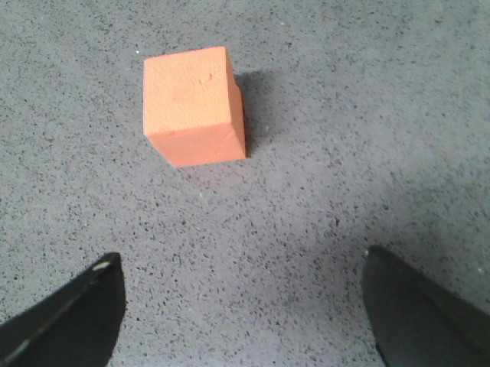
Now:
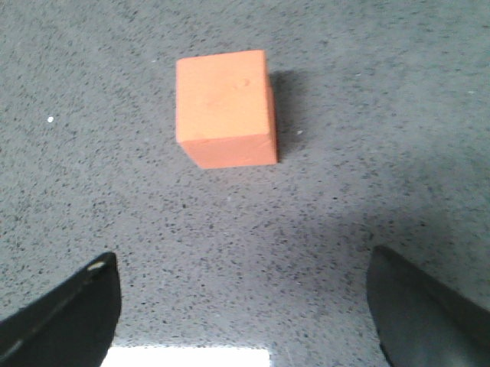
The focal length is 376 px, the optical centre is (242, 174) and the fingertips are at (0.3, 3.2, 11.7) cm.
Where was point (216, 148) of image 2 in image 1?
[183, 141]
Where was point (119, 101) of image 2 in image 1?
[94, 108]
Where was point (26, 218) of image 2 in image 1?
[2, 225]
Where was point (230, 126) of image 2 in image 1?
[195, 117]
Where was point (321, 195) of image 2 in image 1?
[288, 186]
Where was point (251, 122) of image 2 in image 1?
[214, 113]
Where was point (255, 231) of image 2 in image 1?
[226, 224]
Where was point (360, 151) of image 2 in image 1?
[324, 142]
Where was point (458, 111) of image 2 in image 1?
[415, 99]
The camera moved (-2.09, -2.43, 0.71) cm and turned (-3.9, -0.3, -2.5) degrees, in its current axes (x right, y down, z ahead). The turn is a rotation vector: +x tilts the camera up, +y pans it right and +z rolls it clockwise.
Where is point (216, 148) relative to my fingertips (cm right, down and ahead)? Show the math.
Same point in image 1: (183, 141)
Lens distortion: small
Without the rotation = (183, 141) rotated by (3.9, 0.3, 2.5) degrees = (187, 113)
Parallax in y = 113 - 148 = -35 px
Pixels from centre = 113 - 174 = -61 px
Depth = (focal length × move down - pixels from centre × move ahead) / parallax = (376 × (-2.43) - (-61) × 0.71) / (-35) = (-913.68 - (-43.31)) / (-35) = -870.37 / (-35) = 24.9 cm
Right of the camera = (x - centre x) × depth / focal length = (216 - 242) × 24.9 / 376 = -1.7 cm
Down from the camera = (y - centre y) × depth / focal length = (148 - 174) × 24.9 / 376 = -1.7 cm
Offset = (right, down, depth) - fingertips = (-1.7, -1.7, 24.9) - (0.3, 3.2, 11.7) = (-2.0, -4.9, 13.2) cm
Would the fingertips close on that exact spot? no
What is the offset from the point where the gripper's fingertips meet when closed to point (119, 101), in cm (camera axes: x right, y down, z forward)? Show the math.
Same point in image 1: (94, 108)
Lens distortion: small
Without the rotation = (94, 108) rotated by (3.9, 0.3, 2.5) degrees = (98, 75)
Parallax in y = 75 - 101 = -26 px
Pixels from centre = 75 - 174 = -99 px
Depth = (focal length × move down - pixels from centre × move ahead) / parallax = (376 × (-2.43) - (-99) × 0.71) / (-26) = (-913.68 - (-70.29)) / (-26) = -843.39 / (-26) = 32.4 cm
Right of the camera = (x - centre x) × depth / focal length = (119 - 242) × 32.4 / 376 = -10.6 cm
Down from the camera = (y - centre y) × depth / focal length = (101 - 174) × 32.4 / 376 = -6.3 cm
Offset = (right, down, depth) - fingertips = (-10.6, -6.3, 32.4) - (0.3, 3.2, 11.7) = (-10.9, -9.5, 20.7) cm
Would the fingertips close on that exact spot? no
